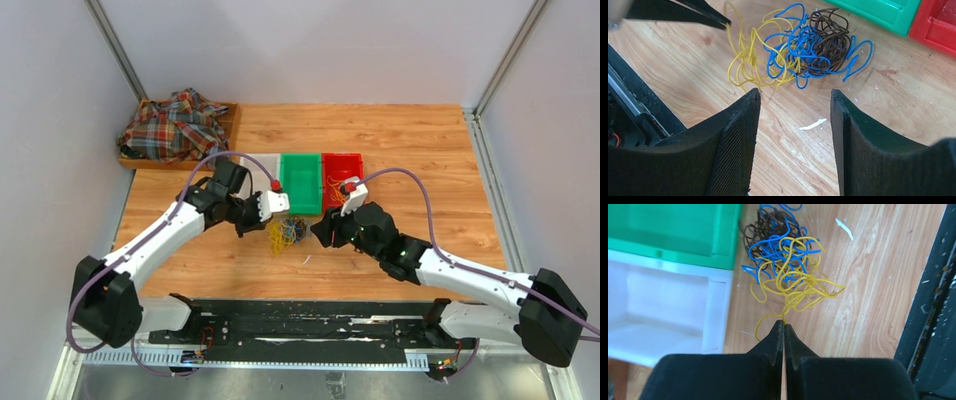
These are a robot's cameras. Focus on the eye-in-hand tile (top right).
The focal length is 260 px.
Q: Straight-line distance, gripper fingertips to the white scrap at (812,125)?
A: 15.2 cm.
